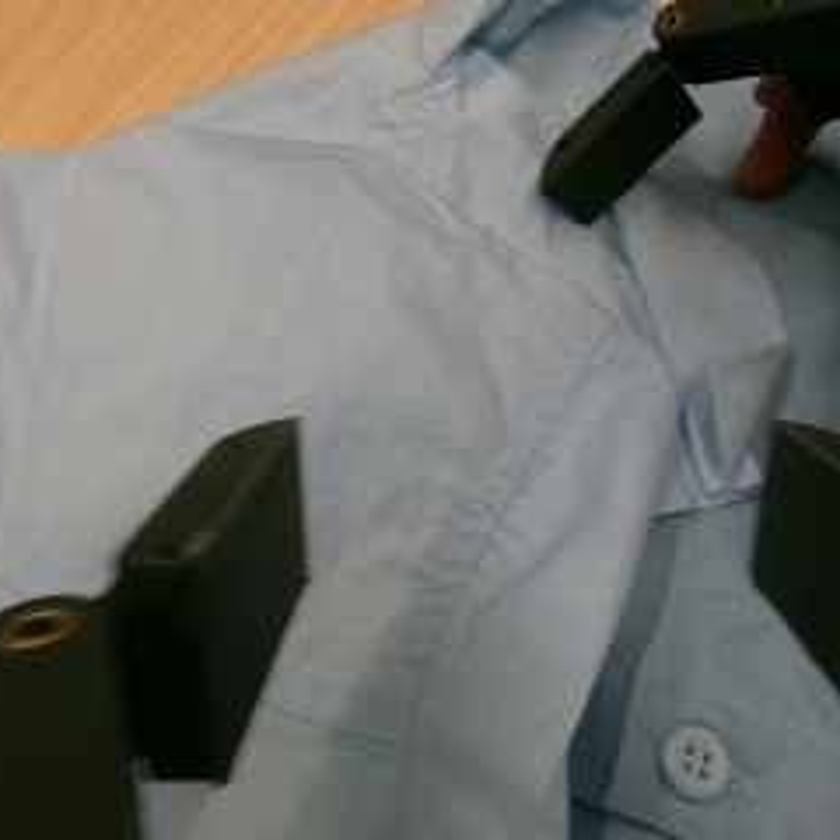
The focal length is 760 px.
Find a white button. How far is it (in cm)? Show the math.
Location: (694, 764)
Opposite edges: (663, 763), (729, 763)
Size in pixels = 729 - 663 = 66 px
Real size ~ 1.1 cm
Distance = focal length * real size / size in pixels = 760 * 1.1 / 66 = 12.7 cm
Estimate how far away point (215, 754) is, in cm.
7.1
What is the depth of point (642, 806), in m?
0.12
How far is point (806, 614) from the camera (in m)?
0.09
